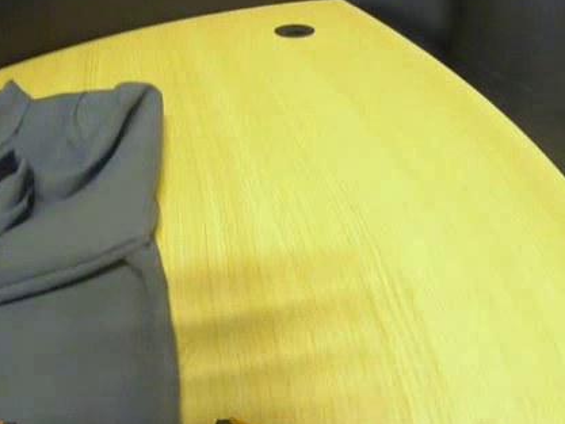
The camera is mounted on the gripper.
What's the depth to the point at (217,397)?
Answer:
Relative to the camera, the point at (217,397) sits at a depth of 21.0 centimeters.
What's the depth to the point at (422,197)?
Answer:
Relative to the camera, the point at (422,197) sits at a depth of 31.6 centimeters.
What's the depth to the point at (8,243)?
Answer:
Relative to the camera, the point at (8,243) sits at a depth of 25.1 centimeters.
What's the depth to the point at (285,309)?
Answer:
Relative to the camera, the point at (285,309) sits at a depth of 25.1 centimeters.
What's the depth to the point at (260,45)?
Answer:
Relative to the camera, the point at (260,45) sits at a depth of 53.9 centimeters.
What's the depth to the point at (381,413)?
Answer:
Relative to the camera, the point at (381,413) sits at a depth of 20.3 centimeters.
